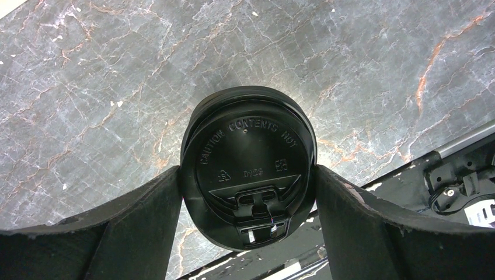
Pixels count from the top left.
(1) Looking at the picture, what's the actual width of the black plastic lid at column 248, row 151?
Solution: Probably around 69 mm.
